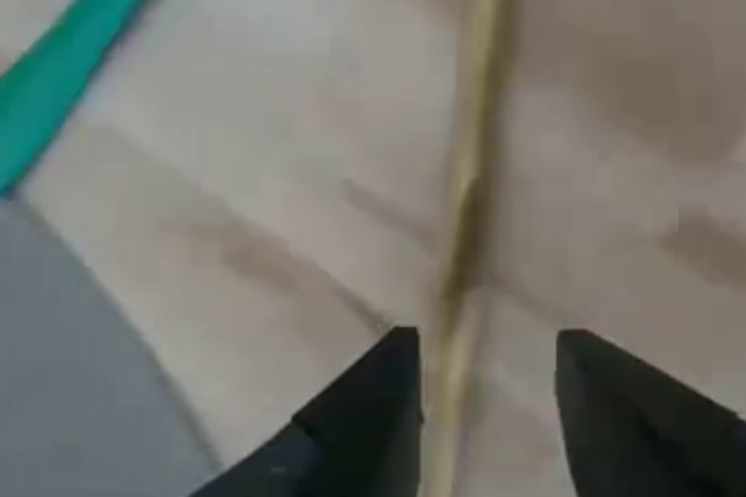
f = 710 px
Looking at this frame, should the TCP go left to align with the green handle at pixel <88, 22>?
yes
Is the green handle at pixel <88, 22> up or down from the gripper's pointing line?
up
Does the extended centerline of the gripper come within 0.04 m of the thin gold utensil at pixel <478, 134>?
yes
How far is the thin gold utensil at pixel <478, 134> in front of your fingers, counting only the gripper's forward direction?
about 4.3 cm
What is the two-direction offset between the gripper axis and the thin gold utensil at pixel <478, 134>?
0.1 cm left / 2.7 cm up
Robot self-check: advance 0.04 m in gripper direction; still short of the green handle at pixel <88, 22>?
yes
